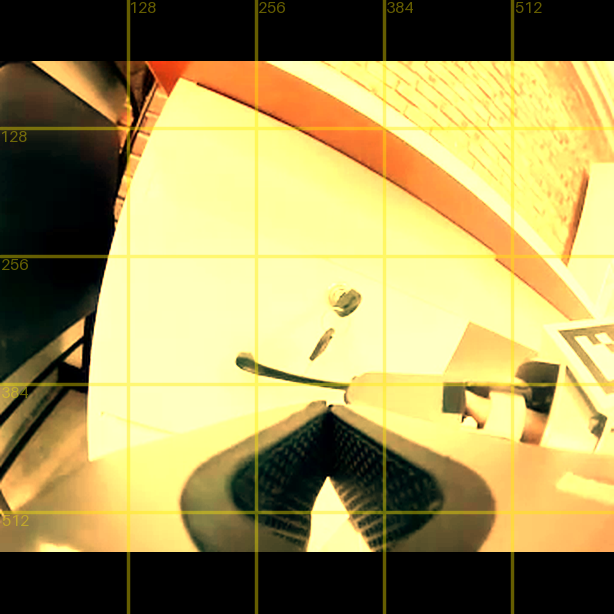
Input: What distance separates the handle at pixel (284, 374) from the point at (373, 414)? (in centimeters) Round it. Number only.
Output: 11
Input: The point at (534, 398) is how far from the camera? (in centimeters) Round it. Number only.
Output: 11
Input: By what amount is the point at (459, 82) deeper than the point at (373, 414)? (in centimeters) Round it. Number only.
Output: 59
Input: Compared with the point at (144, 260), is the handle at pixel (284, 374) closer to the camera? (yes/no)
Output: no
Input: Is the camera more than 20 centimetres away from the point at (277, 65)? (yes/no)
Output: no
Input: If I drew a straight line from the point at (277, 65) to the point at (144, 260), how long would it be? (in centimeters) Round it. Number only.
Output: 15
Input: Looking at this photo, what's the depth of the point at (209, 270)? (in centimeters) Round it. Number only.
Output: 18
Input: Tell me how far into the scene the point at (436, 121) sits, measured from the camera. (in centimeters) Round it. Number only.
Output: 72
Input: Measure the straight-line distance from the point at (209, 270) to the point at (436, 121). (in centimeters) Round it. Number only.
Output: 99
